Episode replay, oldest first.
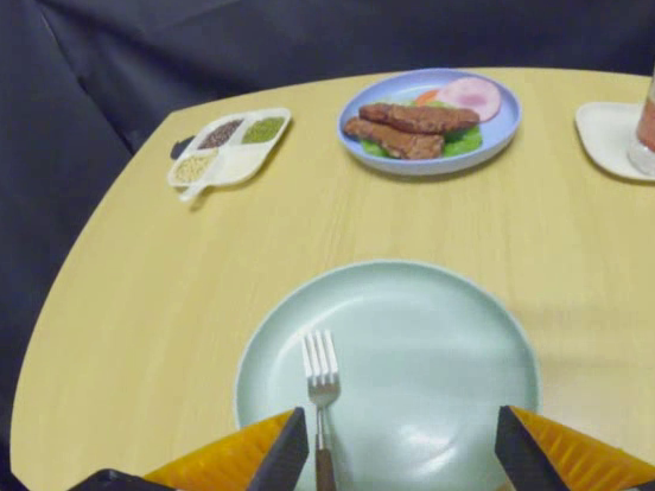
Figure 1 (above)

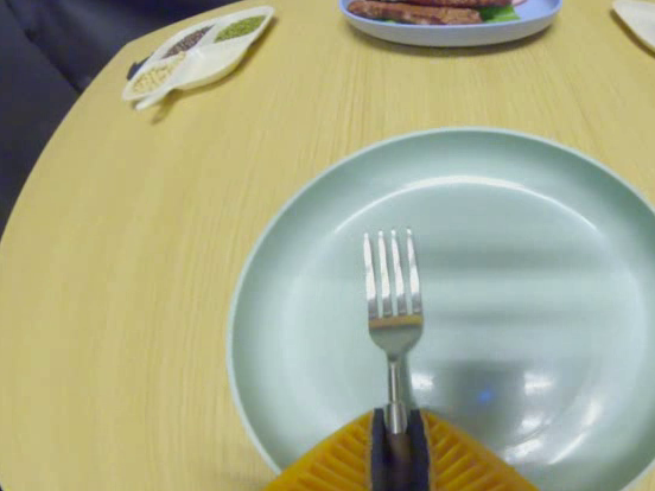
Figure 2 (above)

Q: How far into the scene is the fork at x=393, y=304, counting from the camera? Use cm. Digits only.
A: 16.6
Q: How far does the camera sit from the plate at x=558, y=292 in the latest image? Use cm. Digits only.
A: 14.6
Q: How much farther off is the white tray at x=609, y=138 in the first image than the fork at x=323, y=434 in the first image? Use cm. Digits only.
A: 9.0
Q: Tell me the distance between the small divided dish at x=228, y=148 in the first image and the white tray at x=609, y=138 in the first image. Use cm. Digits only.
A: 46.2
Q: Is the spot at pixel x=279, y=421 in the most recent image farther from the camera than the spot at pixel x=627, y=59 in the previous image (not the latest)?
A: no
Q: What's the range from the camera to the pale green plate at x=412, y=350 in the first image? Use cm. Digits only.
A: 24.9
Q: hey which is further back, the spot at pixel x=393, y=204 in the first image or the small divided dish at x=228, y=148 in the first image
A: small divided dish at x=228, y=148 in the first image
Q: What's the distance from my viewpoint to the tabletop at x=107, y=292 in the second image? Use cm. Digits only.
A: 23.2
